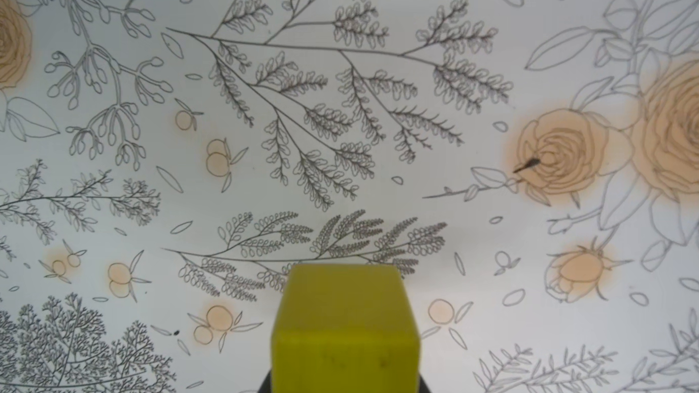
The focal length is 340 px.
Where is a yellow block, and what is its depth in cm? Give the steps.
Position in the image: (343, 337)
Opposite edges: (271, 379), (418, 379)
Span in pixels = 418 - 271 = 147 px
True span: about 3.0 cm
Distance = focal length * true span / span in pixels = 340 * 3.0 / 147 = 6.9 cm
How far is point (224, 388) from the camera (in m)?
0.149
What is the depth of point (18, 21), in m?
0.137
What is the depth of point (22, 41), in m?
0.138
